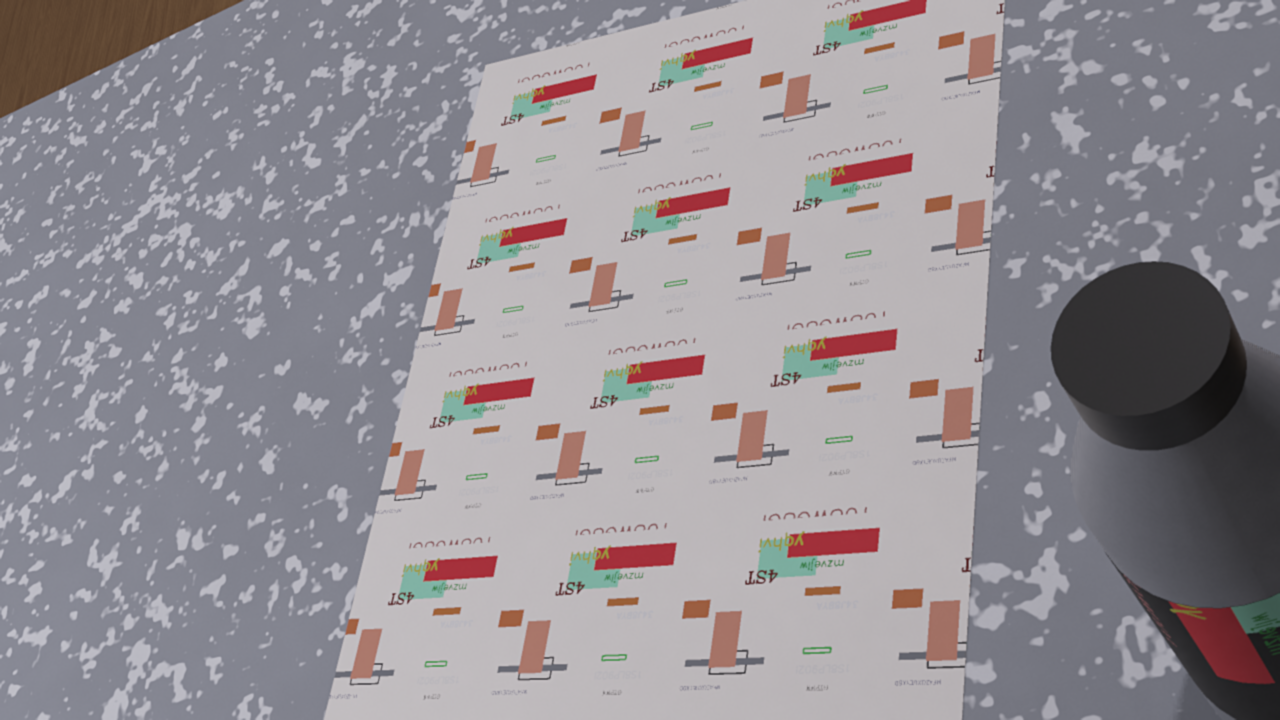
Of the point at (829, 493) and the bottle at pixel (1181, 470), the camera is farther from the point at (829, 493).
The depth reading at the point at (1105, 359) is 28cm.
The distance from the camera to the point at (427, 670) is 52cm.
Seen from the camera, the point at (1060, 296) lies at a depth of 47cm.
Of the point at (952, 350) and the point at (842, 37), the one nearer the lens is the point at (952, 350).
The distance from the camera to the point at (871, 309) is 50cm.
